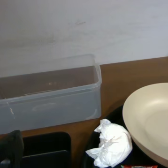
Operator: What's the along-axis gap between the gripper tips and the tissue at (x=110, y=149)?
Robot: About 0.102 metres.
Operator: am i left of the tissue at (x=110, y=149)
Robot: Yes.
